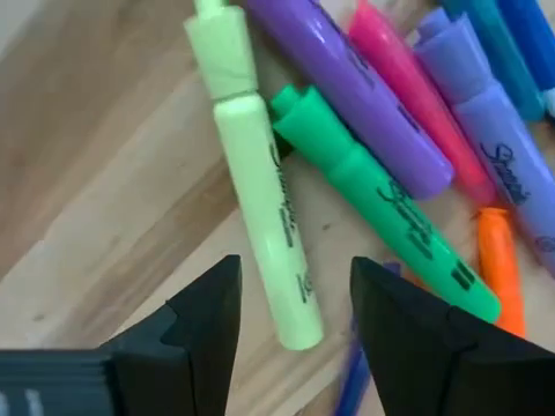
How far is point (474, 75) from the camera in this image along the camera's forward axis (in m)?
0.12

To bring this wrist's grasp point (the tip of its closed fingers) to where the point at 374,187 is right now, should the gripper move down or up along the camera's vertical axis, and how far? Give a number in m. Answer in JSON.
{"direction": "up", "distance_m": 0.027}

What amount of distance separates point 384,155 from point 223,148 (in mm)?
53

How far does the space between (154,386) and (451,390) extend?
0.05 meters

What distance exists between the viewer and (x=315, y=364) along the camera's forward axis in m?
0.16

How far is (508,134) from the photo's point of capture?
0.418 ft

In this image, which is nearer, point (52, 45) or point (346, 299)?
point (52, 45)

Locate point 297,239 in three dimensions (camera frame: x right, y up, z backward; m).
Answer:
(0.007, -0.011, -0.128)

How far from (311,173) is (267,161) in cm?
2.1

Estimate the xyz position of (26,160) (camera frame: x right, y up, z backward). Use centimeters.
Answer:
(-8.0, 1.5, -11.7)

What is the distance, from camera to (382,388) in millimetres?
87

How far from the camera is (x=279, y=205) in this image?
0.400 feet

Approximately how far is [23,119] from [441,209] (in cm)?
14.6

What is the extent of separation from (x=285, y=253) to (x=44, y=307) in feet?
0.30

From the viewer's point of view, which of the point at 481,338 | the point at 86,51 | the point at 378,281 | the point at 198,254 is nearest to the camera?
the point at 481,338

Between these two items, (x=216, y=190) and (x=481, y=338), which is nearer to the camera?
(x=481, y=338)

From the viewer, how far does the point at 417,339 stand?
0.07 metres

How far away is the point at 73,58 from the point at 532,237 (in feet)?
0.57

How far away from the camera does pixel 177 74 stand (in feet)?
0.38

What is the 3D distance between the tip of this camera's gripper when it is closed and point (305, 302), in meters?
0.03

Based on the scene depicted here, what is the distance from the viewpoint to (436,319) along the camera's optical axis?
7.0cm

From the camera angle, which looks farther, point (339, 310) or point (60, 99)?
point (339, 310)

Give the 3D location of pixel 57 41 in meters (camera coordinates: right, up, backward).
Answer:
(-0.065, 0.049, -0.108)

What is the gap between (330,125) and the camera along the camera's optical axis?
119 mm

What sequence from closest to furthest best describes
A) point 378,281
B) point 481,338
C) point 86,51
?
point 481,338, point 378,281, point 86,51

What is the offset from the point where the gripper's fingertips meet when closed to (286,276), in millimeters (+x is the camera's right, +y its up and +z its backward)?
(-5, -3, -18)

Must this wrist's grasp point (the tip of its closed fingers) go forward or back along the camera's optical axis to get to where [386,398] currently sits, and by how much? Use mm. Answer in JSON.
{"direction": "back", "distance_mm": 25}
